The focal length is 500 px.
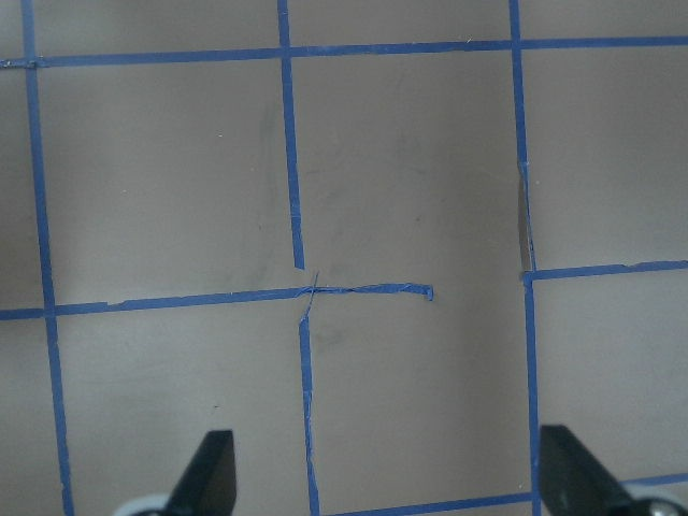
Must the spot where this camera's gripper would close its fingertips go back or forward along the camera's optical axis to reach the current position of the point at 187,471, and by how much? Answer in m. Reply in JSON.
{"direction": "back", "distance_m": 0.038}

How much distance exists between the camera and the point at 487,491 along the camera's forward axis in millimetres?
538

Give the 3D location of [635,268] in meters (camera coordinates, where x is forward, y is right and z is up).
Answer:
(0.541, 0.315, -0.009)

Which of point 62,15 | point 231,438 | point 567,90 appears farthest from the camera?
point 567,90

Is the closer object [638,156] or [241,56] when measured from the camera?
[241,56]

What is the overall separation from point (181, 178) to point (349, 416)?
29.7 centimetres

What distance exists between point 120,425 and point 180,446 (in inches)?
2.46

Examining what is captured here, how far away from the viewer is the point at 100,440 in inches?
19.68

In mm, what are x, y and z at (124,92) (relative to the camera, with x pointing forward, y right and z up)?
(486, -216, 163)

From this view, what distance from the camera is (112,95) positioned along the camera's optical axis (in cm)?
48.5

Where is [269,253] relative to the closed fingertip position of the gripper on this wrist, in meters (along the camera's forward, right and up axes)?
(0.345, -0.089, 0.065)

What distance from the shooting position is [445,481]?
0.533 meters

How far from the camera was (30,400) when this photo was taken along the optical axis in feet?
1.614

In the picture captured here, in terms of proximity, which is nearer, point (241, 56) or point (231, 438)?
point (231, 438)

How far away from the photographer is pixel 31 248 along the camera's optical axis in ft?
1.591

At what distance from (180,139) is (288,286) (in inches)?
7.12

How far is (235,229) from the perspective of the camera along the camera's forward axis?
0.502m

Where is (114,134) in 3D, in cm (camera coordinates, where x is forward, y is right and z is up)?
(48.7, -22.6, 12.2)

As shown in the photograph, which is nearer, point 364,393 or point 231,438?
point 231,438

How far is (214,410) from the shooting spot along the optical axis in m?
0.508

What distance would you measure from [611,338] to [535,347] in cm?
8.6

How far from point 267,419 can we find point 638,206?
0.455 metres

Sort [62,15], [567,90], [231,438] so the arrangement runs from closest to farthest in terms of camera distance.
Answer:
[231,438] → [62,15] → [567,90]

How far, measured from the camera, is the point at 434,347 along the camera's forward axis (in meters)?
0.526

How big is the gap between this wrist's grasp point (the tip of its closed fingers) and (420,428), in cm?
39.3

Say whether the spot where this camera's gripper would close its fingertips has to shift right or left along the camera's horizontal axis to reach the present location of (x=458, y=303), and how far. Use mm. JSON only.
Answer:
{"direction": "right", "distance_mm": 107}

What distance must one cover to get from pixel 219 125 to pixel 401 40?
20.3 cm
